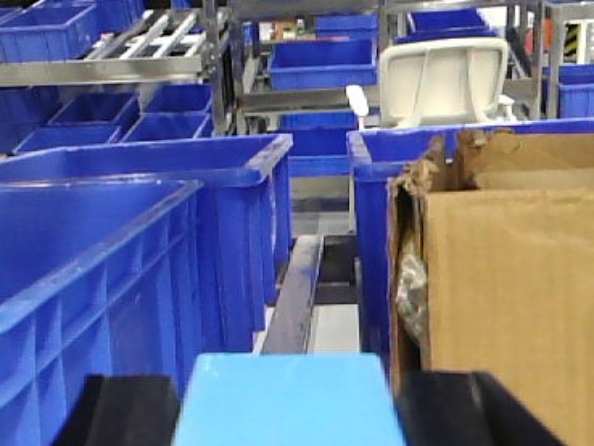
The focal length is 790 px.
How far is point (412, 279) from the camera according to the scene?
368 millimetres

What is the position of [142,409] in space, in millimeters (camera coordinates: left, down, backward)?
(20, 24, -103)

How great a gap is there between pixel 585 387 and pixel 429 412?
0.277 m

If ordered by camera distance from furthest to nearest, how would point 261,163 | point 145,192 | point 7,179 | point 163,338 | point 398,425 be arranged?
1. point 7,179
2. point 261,163
3. point 145,192
4. point 163,338
5. point 398,425

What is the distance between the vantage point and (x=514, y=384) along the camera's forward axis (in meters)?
0.361

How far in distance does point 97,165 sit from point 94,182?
0.444 metres

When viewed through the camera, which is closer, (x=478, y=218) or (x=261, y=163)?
(x=478, y=218)

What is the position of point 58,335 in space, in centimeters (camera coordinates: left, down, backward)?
(9.9, 4.7, -33.2)

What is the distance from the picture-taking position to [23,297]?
0.304m

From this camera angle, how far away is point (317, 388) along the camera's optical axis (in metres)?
0.110

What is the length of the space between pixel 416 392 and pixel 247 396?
23mm

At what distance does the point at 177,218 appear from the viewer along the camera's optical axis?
0.570 meters

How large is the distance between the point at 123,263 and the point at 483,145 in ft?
1.050

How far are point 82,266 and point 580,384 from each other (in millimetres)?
226

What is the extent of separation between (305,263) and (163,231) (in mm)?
475

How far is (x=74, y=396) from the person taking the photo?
36.3 centimetres

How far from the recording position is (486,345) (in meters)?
0.360

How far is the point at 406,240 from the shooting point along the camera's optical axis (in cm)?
38.0

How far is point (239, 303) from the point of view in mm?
715

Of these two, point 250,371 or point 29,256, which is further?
point 29,256

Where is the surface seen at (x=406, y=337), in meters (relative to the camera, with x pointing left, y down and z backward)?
(-0.052, 0.055, -0.383)

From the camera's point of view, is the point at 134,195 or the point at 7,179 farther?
the point at 7,179

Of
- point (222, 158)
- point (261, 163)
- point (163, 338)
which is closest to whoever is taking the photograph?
point (163, 338)
